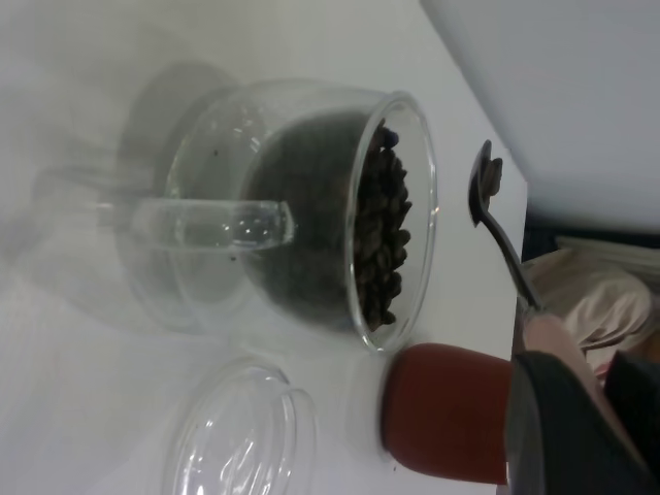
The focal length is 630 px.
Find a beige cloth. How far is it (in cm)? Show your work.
Position in the image: (603, 304)
Edge pixels: (560, 249), (633, 345)
Size in the image = √((633 − 560)² + (345 − 249)²) = 121 px
Actual size ≈ 23.5 cm
Distance = focal length × actual size ÷ size in the image = 630 × 23.5 ÷ 121 = 122.4 cm
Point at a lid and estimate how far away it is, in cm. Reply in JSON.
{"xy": [245, 437], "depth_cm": 29.0}
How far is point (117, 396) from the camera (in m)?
0.22
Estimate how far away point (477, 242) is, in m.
0.69
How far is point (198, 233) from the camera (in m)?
0.18
